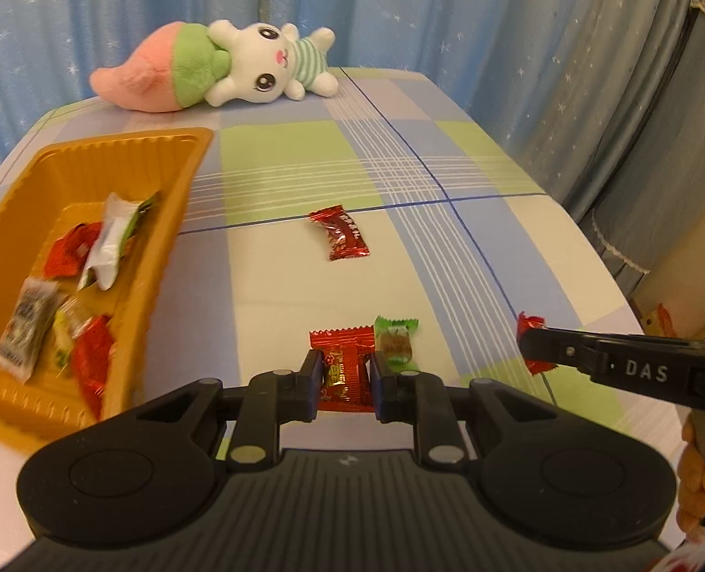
Question: I want to know how far the dark red candy at pixel (340, 231) is from the camera. Report lengths in cm. A rough figure will do. Number only.
Answer: 27

Question: Depth of the red candy packet at pixel (342, 369) from the viewer? Report lengths in cm. A rough figure will do. Number only.
Answer: 15

Question: Of the two, the green candy at pixel (395, 345) and the spot at pixel (106, 133), which one is farther back?
Answer: spot at pixel (106, 133)

Question: Checking: how far is the orange tray at pixel (129, 152) from my camera right now? Report lengths in cm. A rough figure will do. Number only.
Answer: 24

Question: I want the one farther from the camera, the spot at pixel (289, 230) or the peach at pixel (211, 65).
Answer: peach at pixel (211, 65)

